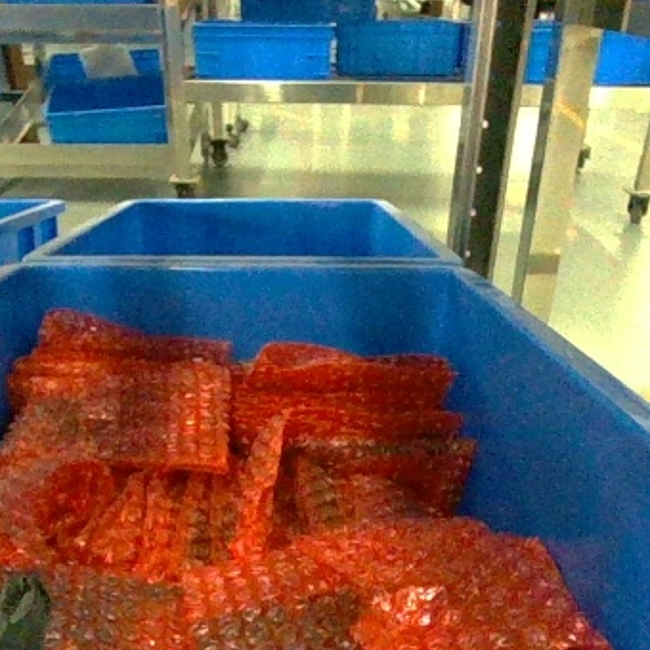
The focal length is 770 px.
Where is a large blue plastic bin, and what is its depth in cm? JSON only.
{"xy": [151, 228], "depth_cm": 98.0}
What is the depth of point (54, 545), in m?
0.350
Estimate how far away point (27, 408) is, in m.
0.493
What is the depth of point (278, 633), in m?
0.290
